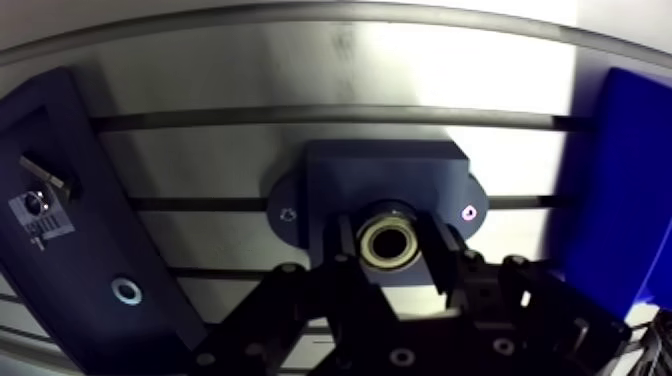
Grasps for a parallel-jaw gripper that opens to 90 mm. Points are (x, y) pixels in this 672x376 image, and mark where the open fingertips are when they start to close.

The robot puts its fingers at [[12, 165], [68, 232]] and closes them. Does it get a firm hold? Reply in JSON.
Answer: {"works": true}

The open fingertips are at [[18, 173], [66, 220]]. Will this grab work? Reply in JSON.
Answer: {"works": true}

